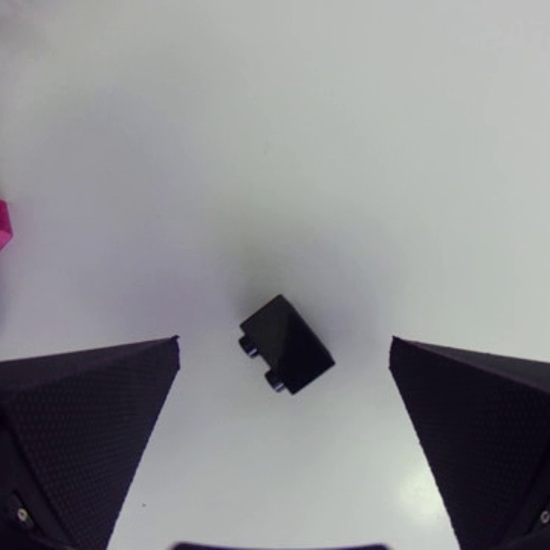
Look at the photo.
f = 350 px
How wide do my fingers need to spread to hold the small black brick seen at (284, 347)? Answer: Around 0.020 m across.
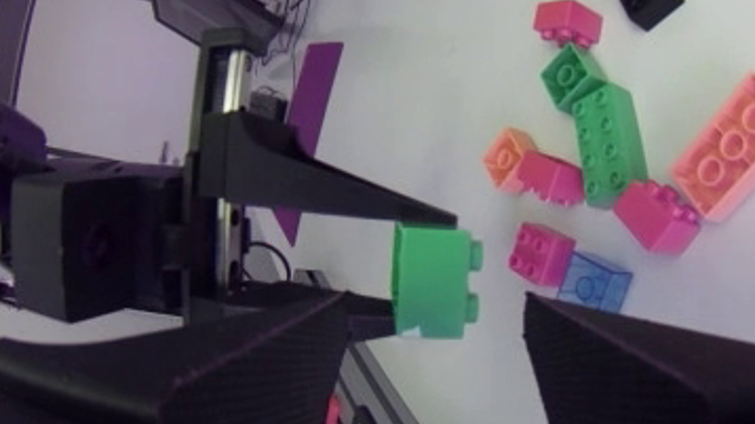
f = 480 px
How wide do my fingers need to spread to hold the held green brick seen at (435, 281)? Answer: Around 0.025 m across.
